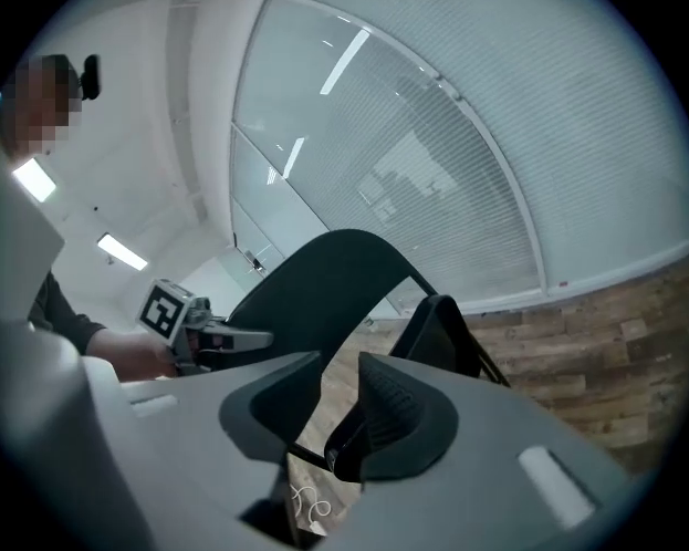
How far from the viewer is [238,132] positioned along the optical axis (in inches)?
43.50

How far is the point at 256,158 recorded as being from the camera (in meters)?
1.25

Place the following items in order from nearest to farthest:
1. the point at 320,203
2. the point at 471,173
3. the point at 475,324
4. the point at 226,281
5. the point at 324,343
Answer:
1. the point at 324,343
2. the point at 471,173
3. the point at 475,324
4. the point at 320,203
5. the point at 226,281

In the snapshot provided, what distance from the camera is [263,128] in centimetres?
96.5

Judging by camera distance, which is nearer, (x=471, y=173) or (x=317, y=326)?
(x=317, y=326)

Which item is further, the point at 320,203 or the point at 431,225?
the point at 320,203

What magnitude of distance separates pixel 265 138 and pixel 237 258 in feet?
10.56

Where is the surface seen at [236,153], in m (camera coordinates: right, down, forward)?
(-1.146, -1.296, 1.338)

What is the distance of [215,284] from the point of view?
3167 mm

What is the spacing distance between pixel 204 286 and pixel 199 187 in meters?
2.07

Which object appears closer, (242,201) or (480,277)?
(480,277)

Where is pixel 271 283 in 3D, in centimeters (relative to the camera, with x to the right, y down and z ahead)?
(-12.9, 1.5, 28.2)

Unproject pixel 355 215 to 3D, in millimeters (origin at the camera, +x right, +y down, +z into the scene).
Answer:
(78, -419, 1120)

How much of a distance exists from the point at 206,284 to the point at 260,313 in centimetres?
404.6

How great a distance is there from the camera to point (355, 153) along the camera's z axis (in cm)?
81.0

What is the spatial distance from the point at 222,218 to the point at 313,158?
108.39 inches

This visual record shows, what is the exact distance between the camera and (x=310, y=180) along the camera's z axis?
3.678ft

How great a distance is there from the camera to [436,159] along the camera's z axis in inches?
24.50

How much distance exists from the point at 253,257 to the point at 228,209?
3.590ft

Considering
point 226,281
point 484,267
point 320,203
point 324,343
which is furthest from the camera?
point 226,281

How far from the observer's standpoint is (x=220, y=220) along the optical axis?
2.85 metres

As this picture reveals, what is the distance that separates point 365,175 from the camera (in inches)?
34.45

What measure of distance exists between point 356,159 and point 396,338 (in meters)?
1.41
